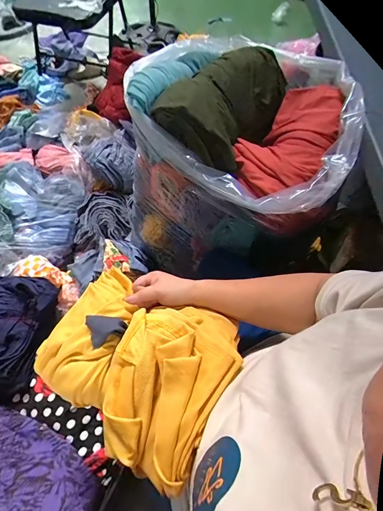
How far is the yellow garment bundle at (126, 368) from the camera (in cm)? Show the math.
Opposite edges: (39, 346), (206, 423)
Physical size ≈ 28.5 cm
Size in pixels = √((206 - 39)² + (423 - 346)²) = 184 px
Focal length ≈ 290 px
Distance from the camera = focal length · physical size / size in pixels = 290 · 28.5 / 184 = 44.9 cm
